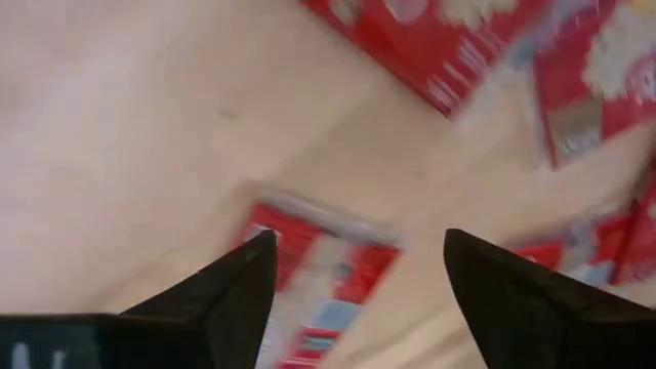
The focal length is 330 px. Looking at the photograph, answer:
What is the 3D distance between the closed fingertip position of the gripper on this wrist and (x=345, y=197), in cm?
8.6

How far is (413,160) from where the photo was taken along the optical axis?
193 mm

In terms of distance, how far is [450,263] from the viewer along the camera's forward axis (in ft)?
0.33

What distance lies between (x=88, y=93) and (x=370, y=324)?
235mm

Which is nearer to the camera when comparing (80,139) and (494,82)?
(80,139)

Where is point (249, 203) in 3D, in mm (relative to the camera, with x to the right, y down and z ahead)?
(-44, 9, 180)

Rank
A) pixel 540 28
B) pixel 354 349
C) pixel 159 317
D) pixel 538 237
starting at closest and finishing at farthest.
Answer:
pixel 159 317 → pixel 540 28 → pixel 538 237 → pixel 354 349

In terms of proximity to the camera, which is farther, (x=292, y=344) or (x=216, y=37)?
(x=292, y=344)

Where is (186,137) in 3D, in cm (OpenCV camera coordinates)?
(-6.8, -2.3, 15.5)

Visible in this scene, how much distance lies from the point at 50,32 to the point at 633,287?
486mm

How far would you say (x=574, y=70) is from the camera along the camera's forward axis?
0.18 metres

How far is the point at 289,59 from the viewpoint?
0.15m

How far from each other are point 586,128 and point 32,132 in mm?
290

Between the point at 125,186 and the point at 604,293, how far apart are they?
18.1 cm

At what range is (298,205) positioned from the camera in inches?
7.38

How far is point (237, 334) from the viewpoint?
74 millimetres

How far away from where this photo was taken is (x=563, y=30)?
16.7cm

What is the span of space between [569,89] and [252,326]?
20.6 centimetres

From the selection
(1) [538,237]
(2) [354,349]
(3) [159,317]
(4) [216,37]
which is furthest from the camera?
(2) [354,349]

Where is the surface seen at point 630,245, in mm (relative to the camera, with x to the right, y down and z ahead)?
(249, 48, 272)

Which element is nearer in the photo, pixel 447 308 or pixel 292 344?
pixel 292 344

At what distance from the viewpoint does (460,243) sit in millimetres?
92

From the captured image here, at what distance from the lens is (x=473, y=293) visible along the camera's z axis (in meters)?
0.09

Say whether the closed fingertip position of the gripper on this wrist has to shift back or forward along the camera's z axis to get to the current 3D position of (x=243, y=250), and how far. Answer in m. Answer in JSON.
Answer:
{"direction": "back", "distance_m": 0.024}

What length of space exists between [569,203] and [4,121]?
0.33 meters

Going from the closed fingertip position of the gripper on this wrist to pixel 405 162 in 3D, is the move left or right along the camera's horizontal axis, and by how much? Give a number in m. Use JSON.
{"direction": "right", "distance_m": 0.033}

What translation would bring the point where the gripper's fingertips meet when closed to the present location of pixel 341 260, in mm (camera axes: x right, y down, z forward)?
(-3, 25, 92)
